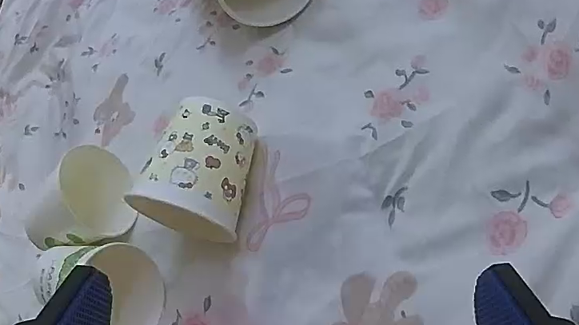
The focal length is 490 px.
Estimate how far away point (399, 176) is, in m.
0.26
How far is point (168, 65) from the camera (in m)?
0.41
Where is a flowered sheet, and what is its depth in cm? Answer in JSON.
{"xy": [572, 57], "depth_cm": 21.9}
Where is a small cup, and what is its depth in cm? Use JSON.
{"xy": [189, 186], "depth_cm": 26.1}
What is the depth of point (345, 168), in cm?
27.6
